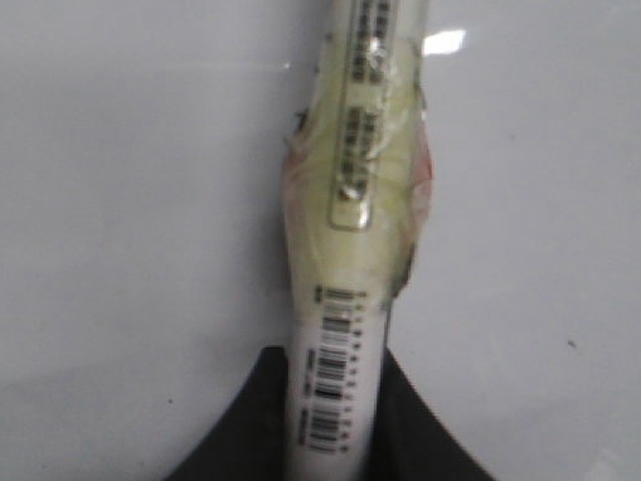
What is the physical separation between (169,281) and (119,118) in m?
0.034

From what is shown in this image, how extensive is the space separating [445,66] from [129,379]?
0.092 meters

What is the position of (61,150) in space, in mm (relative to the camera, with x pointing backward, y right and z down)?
(-120, -50, -17)

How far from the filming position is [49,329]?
0.126 m

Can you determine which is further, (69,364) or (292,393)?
(69,364)

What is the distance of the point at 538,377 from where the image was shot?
144 millimetres

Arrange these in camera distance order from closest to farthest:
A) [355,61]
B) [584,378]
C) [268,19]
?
1. [355,61]
2. [268,19]
3. [584,378]

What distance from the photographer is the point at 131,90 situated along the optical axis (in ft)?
0.390

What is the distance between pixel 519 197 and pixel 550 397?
0.158ft

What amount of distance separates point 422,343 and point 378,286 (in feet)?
0.180

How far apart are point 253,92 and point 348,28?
3.8 centimetres

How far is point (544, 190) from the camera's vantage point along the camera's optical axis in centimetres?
13.6

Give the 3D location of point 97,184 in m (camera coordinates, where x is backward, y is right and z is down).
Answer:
(-0.122, -0.043, -0.011)

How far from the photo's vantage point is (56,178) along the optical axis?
12.1 cm

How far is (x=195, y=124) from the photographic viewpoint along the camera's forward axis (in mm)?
121

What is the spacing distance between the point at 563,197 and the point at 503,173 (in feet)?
0.050

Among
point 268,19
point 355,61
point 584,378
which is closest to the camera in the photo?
point 355,61

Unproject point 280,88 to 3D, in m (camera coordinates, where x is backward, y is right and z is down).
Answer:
(-0.122, -0.008, -0.030)

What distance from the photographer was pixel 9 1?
0.114 m

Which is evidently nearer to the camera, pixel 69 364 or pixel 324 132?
pixel 324 132

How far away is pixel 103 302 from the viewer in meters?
0.127

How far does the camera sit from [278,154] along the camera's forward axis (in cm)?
12.5

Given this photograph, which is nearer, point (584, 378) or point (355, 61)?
point (355, 61)
